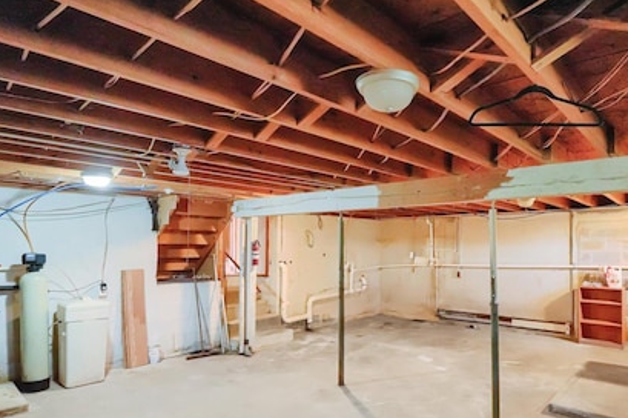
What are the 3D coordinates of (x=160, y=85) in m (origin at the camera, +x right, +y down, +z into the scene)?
(-0.59, -0.48, 1.88)

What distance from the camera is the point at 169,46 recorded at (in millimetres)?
1906

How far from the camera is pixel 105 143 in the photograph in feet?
9.68

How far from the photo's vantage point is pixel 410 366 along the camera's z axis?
439cm

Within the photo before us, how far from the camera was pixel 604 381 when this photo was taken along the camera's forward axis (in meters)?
3.51

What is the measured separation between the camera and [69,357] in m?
4.19

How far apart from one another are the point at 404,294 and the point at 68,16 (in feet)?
23.4

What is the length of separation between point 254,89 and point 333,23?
3.11 feet

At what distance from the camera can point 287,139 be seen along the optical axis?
2798 millimetres

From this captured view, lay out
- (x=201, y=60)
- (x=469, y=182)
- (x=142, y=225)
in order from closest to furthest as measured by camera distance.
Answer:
1. (x=201, y=60)
2. (x=469, y=182)
3. (x=142, y=225)

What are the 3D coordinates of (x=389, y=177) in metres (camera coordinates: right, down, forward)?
(0.75, -0.29, 4.05)

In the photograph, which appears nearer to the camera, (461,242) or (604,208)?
(604,208)

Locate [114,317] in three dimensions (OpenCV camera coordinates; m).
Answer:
(-2.09, 1.20, 4.91)

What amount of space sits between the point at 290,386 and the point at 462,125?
2.77 m

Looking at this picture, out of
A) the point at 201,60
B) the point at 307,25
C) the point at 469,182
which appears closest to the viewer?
the point at 307,25

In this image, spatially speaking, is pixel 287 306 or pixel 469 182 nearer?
pixel 469 182

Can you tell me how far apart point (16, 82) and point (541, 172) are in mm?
2669

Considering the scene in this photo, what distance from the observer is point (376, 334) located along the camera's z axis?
618 cm

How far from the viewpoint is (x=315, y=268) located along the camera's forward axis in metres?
7.17

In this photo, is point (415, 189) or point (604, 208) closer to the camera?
point (415, 189)

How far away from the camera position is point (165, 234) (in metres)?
5.58

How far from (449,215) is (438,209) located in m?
0.49

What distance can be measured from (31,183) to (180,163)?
206cm
